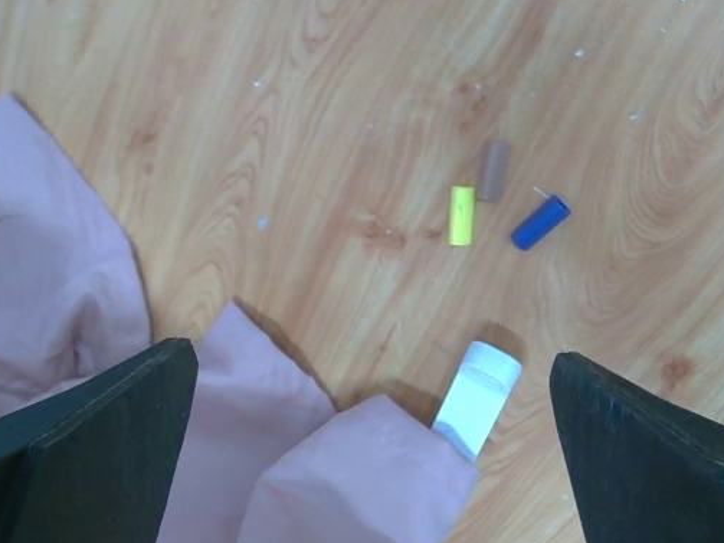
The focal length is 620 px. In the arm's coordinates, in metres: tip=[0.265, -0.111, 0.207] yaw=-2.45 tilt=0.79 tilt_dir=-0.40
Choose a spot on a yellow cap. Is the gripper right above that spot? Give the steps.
Yellow cap: at (461, 193)
Going straight down, the gripper lands at: (533, 251)
Error right in the image ≈ -0.037 m
Error up in the image ≈ 0.028 m
Image right, in the arm's axes = (cos(yaw), sin(yaw)) = (cos(-2.45), sin(-2.45)) = (-0.770, -0.638)
Image up, in the arm's axes = (-sin(yaw), cos(yaw)) = (0.638, -0.770)
Move = error right × image right + error up × image up = -0.037 × (-0.770, -0.638) + 0.028 × (0.638, -0.770) = (0.046, 0.002) m
Goal = tip + move = (0.265, -0.111) + (0.046, 0.002) = (0.311, -0.109) m
Length of the move = √(0.046² + 0.002²) = 0.046 m
Lined up (within 0.02 m)? 0.046 ≥ 0.02, so no
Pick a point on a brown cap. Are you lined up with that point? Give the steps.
Brown cap: at (494, 163)
Going straight down, the gripper lands at: (533, 251)
Error right in the image ≈ -0.020 m
Error up in the image ≈ 0.044 m
Image right, in the arm's axes = (cos(yaw), sin(yaw)) = (cos(-2.45), sin(-2.45)) = (-0.770, -0.638)
Image up, in the arm's axes = (-sin(yaw), cos(yaw)) = (0.638, -0.770)
Move = error right × image right + error up × image up = -0.020 × (-0.770, -0.638) + 0.044 × (0.638, -0.770) = (0.043, -0.021) m
Goal = tip + move = (0.265, -0.111) + (0.043, -0.021) = (0.308, -0.132) m
Length of the move = √(0.043² + (-0.021)²) = 0.048 m
Lined up (within 0.02 m)? 0.048 ≥ 0.02, so no
